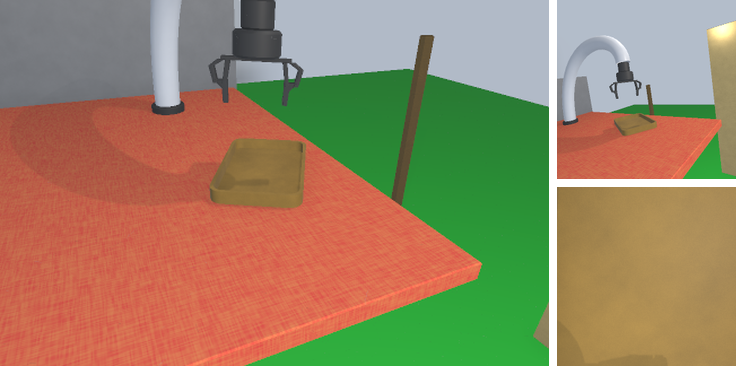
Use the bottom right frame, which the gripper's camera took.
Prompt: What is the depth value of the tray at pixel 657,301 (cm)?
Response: I'd estimate 21.8 cm.

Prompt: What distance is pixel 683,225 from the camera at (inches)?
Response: 8.5 in, roughly.

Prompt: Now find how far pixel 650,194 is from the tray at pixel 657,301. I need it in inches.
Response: Close to 2.9 in.

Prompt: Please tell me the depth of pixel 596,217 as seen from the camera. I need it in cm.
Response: It's about 21.3 cm away.

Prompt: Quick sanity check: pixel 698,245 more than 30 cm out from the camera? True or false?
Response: false

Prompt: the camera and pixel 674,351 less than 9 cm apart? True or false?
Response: false

